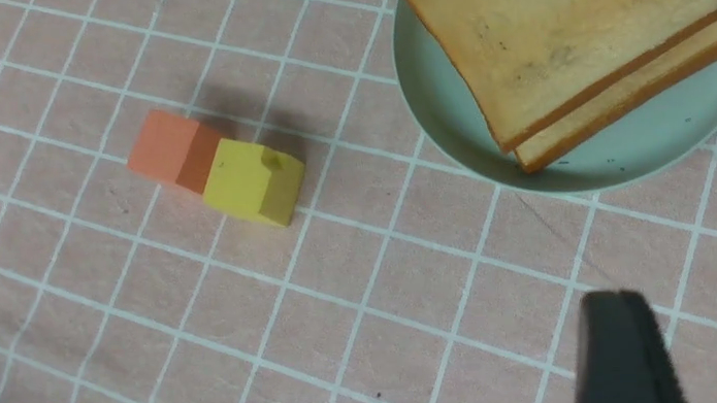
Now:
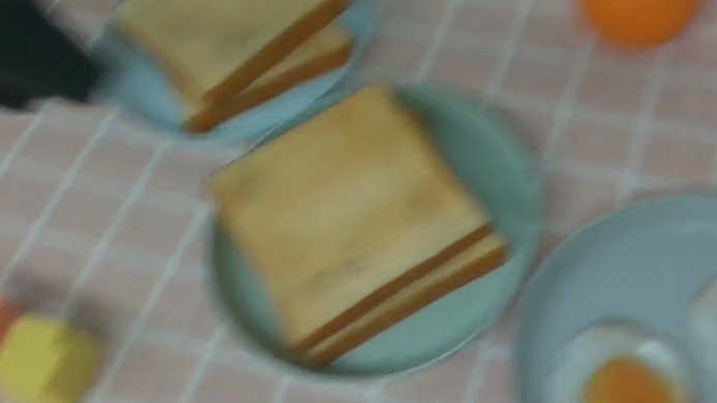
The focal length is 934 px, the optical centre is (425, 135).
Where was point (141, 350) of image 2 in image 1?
[345, 164]
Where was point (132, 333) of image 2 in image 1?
[332, 146]
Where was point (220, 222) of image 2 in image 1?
[404, 15]
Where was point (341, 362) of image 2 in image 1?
[557, 166]
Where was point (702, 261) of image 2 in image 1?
out of view
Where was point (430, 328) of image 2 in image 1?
[652, 127]
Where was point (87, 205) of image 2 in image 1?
[264, 13]
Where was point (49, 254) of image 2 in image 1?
[235, 67]
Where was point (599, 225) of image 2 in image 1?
out of view
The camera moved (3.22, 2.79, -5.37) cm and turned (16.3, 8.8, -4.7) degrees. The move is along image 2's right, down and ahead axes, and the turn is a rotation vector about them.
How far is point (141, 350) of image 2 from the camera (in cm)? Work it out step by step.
Match in image 1: (345, 164)
Lens distortion: small
Without the rotation = (345, 164) rotated by (-16.3, -8.8, 4.7) degrees = (175, 431)
Disparity in y = 431 − 350 = 81 px
Pixels from centre = 431 − 135 = 296 px
Depth = (focal length × move down − pixels from centre × move ahead) ÷ disparity = (934 × 2.79 − 296 × (-5.37)) ÷ 81 = (2605.86 − (-1589.52)) ÷ 81 = 4195.38 ÷ 81 = 51.8 cm
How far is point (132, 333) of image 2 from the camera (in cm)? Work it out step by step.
Match in image 1: (332, 146)
Lens distortion: small
Without the rotation = (332, 146) rotated by (-16.3, -8.8, 4.7) degrees = (163, 410)
Disparity in y = 410 − 333 = 77 px
Pixels from centre = 410 − 135 = 275 px
Depth = (focal length × move down − pixels from centre × move ahead) ÷ disparity = (934 × 2.79 − 275 × (-5.37)) ÷ 77 = (2605.86 − (-1476.75)) ÷ 77 = 4082.61 ÷ 77 = 53.0 cm
